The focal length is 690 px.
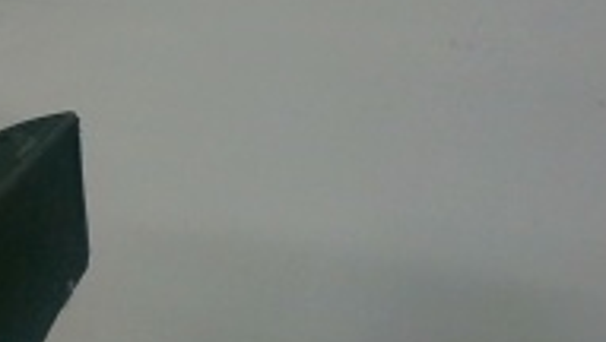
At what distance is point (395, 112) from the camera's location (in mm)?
222

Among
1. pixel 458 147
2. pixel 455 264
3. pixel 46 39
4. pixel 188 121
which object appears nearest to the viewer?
pixel 455 264

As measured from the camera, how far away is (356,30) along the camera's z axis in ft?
0.81

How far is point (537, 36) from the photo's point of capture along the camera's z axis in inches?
9.23

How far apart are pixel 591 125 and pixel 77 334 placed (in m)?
0.16

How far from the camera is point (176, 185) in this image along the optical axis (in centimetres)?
21.5

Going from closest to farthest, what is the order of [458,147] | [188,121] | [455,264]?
[455,264] < [458,147] < [188,121]

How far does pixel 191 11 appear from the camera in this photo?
26.7 cm

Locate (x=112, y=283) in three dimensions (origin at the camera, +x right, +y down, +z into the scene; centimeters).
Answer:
(-5.4, 3.1, 19.7)

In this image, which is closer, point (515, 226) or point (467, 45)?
point (515, 226)

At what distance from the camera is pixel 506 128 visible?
0.21 m

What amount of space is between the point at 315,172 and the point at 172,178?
0.04m

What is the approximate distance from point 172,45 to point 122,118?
3.8 centimetres

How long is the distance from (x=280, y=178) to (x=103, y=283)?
0.195ft

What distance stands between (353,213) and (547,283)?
5.4cm

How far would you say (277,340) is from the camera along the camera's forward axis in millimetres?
180

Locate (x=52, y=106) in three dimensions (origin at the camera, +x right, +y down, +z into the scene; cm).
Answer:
(-9.0, -2.3, 24.4)

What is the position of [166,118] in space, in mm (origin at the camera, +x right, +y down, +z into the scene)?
(-46, -18, 233)

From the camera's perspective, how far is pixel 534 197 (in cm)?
19.6

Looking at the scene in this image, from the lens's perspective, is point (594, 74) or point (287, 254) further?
point (594, 74)

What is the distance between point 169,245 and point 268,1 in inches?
4.34

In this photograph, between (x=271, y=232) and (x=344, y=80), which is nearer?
(x=271, y=232)

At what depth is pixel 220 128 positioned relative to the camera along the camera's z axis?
22.7 cm
